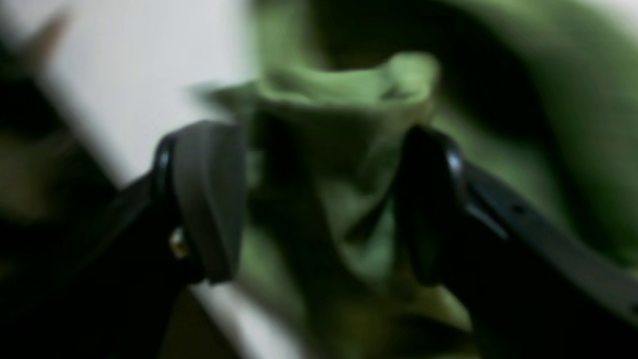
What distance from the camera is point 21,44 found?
22.5cm

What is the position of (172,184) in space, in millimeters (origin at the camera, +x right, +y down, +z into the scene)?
(-29, 1, 77)

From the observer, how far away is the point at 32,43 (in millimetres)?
224

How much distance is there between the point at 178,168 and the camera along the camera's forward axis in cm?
7.7

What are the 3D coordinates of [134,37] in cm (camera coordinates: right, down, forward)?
(-10.5, -8.1, 21.7)

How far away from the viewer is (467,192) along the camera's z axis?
0.08m

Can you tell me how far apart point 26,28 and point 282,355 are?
0.24m

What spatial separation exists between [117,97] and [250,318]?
0.14 metres

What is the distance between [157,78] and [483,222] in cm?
19.1

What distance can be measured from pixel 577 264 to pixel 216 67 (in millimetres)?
189

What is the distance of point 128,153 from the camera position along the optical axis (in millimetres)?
200

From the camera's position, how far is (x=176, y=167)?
3.04 inches

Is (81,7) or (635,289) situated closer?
(635,289)

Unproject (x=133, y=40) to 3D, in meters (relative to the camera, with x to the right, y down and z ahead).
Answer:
(-0.105, -0.079, 0.216)

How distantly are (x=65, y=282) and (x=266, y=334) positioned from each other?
12.2 cm

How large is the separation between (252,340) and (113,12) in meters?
0.20

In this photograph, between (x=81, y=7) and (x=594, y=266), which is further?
(x=81, y=7)

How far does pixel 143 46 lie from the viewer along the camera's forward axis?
21.5 centimetres

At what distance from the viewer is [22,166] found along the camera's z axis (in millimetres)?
1055

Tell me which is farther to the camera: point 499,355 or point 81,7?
point 81,7

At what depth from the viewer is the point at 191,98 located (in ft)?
0.67
